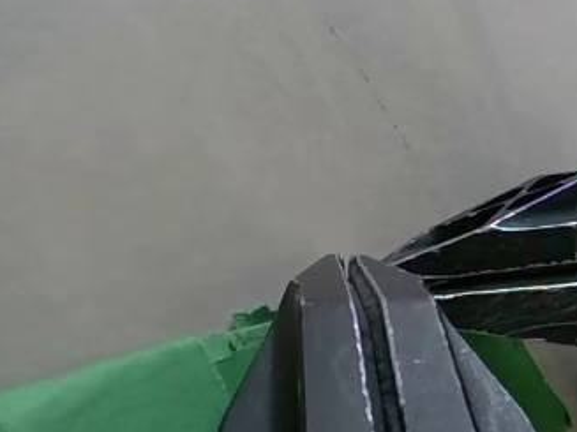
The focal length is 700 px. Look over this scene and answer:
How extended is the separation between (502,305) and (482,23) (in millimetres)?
110

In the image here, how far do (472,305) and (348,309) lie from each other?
3.1 centimetres

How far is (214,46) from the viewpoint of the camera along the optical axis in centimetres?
11.7

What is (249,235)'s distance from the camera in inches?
4.13

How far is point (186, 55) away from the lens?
0.111 meters

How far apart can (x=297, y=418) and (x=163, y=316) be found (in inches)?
1.17

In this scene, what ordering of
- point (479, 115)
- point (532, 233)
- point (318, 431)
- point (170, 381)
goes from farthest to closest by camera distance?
point (479, 115)
point (532, 233)
point (170, 381)
point (318, 431)

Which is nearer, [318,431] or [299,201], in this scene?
[318,431]

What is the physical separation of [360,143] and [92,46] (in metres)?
0.053

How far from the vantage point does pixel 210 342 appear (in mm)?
91

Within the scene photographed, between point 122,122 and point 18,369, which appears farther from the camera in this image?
point 122,122

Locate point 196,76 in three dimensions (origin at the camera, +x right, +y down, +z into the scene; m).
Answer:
(-0.014, -0.022, 0.111)

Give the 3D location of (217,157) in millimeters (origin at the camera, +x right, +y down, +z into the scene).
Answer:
(-11, -9, 107)

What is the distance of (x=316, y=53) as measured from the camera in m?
0.135

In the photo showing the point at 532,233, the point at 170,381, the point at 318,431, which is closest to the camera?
the point at 318,431

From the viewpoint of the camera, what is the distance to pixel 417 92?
0.501ft

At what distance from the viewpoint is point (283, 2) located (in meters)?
0.134

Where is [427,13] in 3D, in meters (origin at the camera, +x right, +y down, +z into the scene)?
(0.034, -0.049, 0.171)

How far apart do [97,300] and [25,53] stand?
0.034 metres

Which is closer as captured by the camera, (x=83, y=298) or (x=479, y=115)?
(x=83, y=298)

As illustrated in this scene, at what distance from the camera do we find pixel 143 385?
3.14 inches

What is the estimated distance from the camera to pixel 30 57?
0.093 meters
